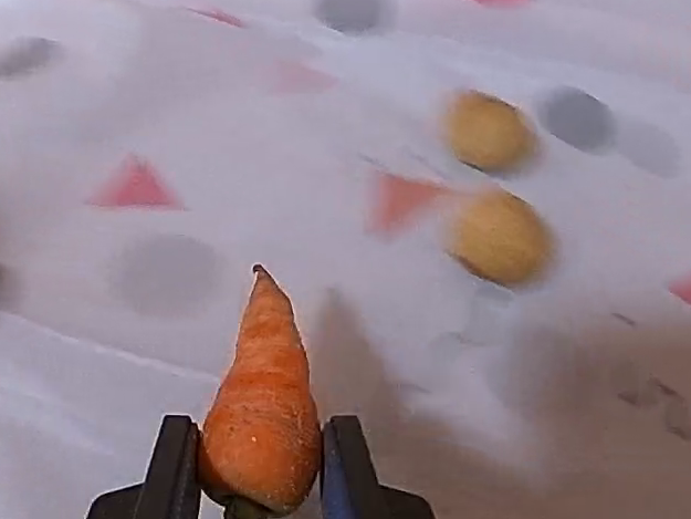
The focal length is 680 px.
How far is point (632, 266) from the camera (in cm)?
18.8
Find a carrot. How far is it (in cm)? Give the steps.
Pixel: (258, 437)
Edges: (217, 393), (319, 427)
Span in pixels = √((319 - 217)² + (427 - 393)²) = 108 px
Actual span ≈ 1.9 cm
Distance from the camera = focal length · actual span / span in pixels = 680 · 1.9 / 108 = 12.0 cm
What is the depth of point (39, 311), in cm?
17.8
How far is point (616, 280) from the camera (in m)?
0.185
